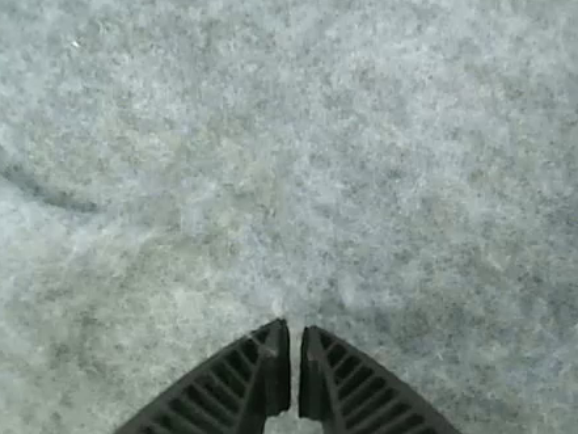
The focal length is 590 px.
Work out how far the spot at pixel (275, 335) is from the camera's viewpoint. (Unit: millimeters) 123
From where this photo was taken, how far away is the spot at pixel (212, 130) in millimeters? 153
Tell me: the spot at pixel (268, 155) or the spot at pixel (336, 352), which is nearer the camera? spot at pixel (336, 352)
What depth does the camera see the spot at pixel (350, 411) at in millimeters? 104
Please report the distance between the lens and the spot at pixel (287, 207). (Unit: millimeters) 149
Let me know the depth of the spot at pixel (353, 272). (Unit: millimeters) 145
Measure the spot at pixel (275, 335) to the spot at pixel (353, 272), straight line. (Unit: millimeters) 31
